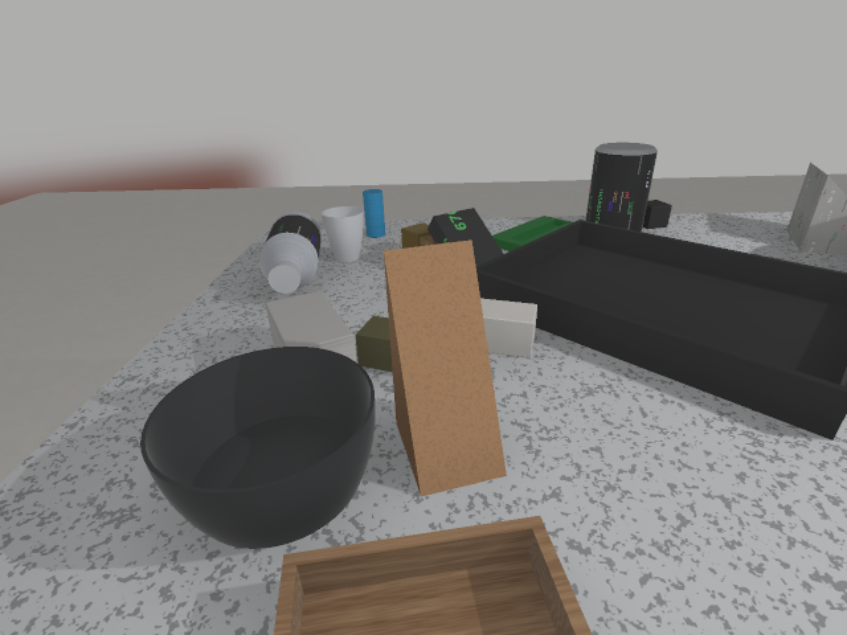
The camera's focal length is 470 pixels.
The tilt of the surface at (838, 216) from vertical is 0 deg.
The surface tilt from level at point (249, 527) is 78 deg.
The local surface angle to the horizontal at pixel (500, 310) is 0 deg.
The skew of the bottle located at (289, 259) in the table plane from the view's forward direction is 8 deg.
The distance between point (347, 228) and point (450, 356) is 326 mm.
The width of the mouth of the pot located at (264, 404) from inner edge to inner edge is 113 mm.
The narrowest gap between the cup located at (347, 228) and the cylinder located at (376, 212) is 53 mm.
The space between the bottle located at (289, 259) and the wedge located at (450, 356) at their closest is 207 mm.
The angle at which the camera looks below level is 28 deg.
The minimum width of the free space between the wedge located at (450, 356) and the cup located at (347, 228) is 294 mm.
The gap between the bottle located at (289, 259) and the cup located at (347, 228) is 8 mm.
